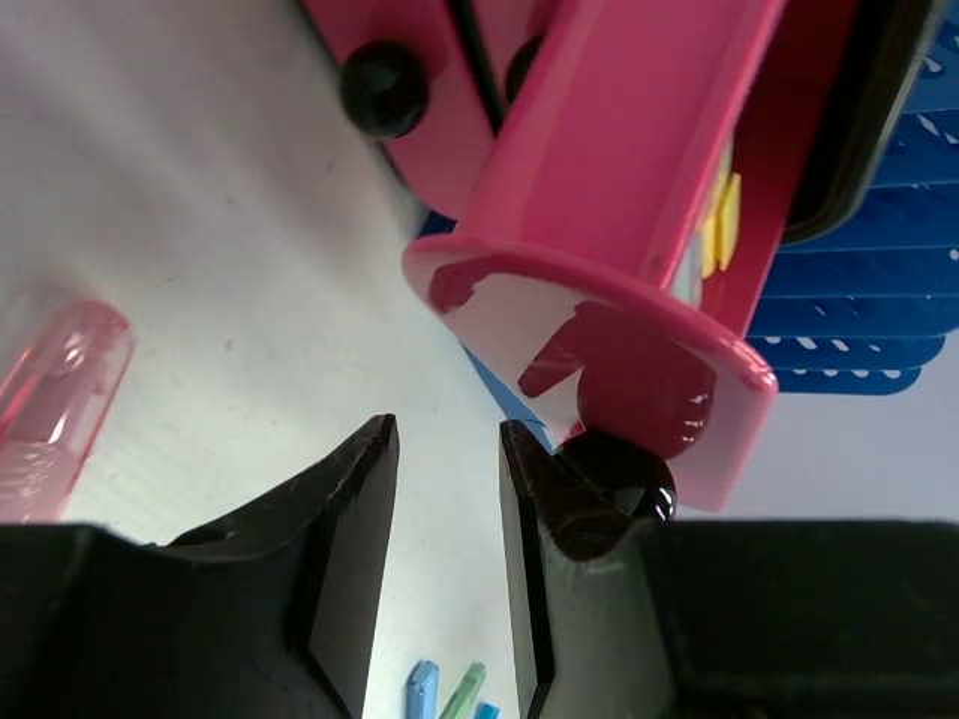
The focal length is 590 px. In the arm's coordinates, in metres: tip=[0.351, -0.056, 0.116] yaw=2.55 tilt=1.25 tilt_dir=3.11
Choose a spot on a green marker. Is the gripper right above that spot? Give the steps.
Green marker: at (471, 688)
Spot straight below the gripper: (170, 378)
Offset right in the image ≈ 0.224 m
Offset up in the image ≈ -0.369 m
Image right, in the arm's axes = (cos(yaw), sin(yaw)) = (cos(2.55), sin(2.55)) = (-0.830, 0.558)
Image up, in the arm's axes = (-sin(yaw), cos(yaw)) = (-0.558, -0.830)
Move = offset right × image right + offset up × image up = 0.224 × (-0.830, 0.558) + (-0.369) × (-0.558, -0.830) = (0.020, 0.431) m
New position = tip + move = (0.351, -0.056) + (0.020, 0.431) = (0.371, 0.375) m
Distance to move = √(0.020² + 0.431²) = 0.431 m
Lined up (within 0.02 m)? 0.431 ≥ 0.02, so no
